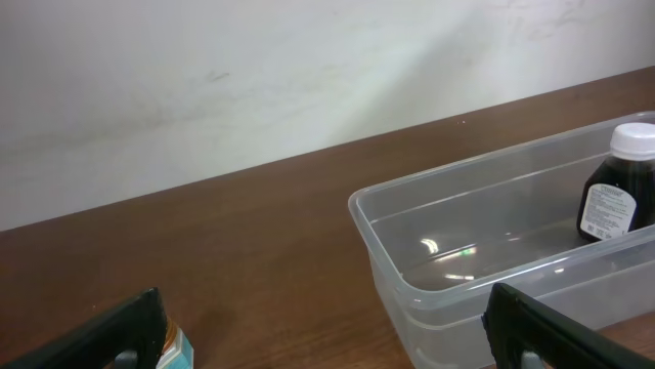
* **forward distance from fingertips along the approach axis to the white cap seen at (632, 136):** 17.8 cm
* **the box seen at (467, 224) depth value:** 33.3 cm
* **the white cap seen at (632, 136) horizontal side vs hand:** right
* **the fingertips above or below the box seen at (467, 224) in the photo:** below
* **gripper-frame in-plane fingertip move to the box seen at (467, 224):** right: 14.0 cm / down: 11.0 cm
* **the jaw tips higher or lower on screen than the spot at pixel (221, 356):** higher
